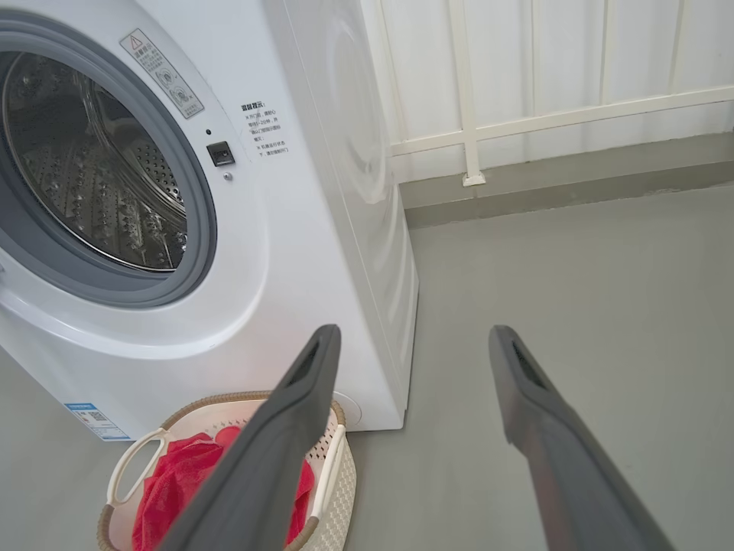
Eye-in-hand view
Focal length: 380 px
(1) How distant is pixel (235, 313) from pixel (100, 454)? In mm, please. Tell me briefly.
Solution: About 538 millimetres.
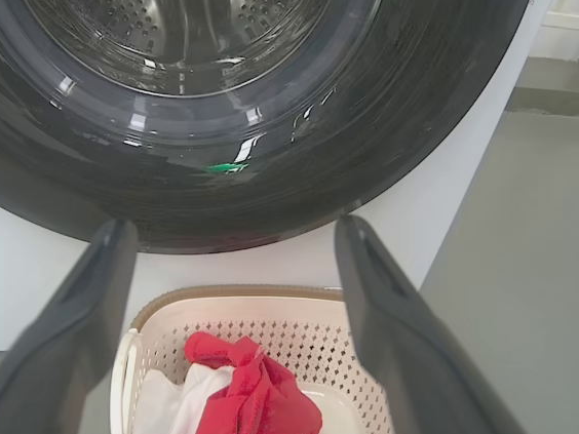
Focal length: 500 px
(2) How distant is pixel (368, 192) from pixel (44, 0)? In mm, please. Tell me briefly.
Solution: About 329 millimetres.
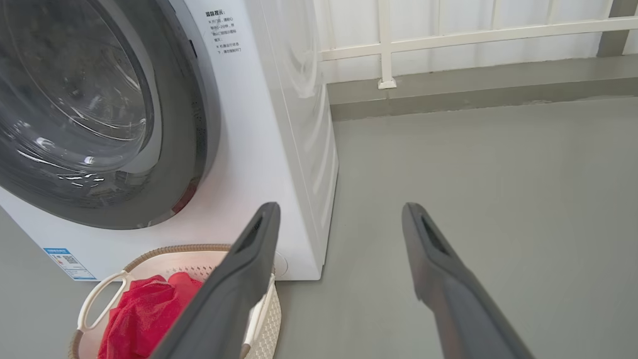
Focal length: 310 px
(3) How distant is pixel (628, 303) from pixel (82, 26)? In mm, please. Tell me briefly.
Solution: About 955 millimetres.
